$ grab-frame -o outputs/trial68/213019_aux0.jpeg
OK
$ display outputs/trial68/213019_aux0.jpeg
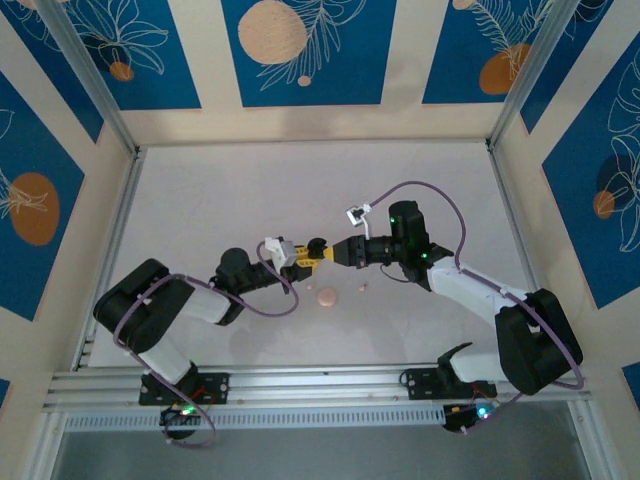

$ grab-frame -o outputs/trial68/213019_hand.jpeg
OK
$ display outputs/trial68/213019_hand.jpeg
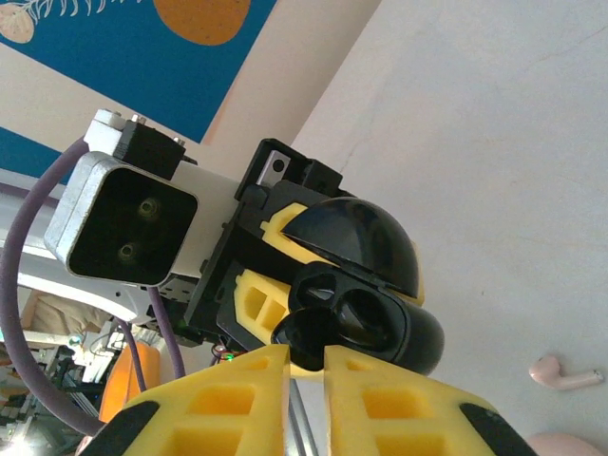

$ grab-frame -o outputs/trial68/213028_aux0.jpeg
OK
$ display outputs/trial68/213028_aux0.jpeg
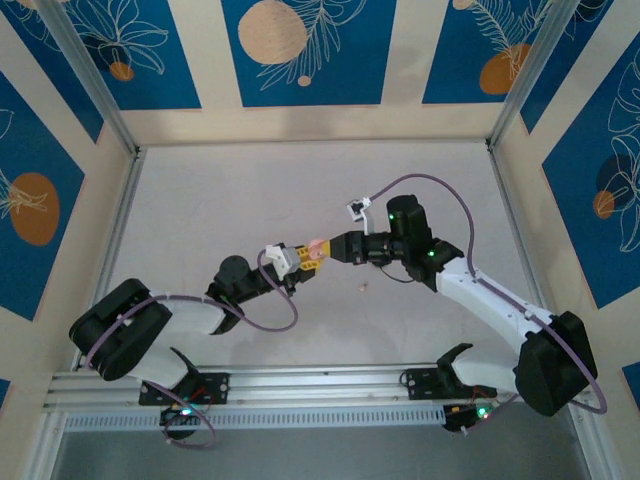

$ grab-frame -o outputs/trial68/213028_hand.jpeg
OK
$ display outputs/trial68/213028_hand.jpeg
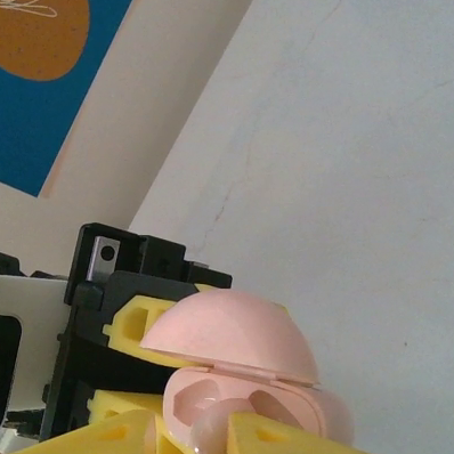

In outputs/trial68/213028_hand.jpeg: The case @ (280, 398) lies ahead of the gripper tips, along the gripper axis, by 0.7 cm.
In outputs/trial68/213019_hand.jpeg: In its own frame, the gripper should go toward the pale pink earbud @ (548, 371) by 13.4 cm to the right and 9.1 cm down.
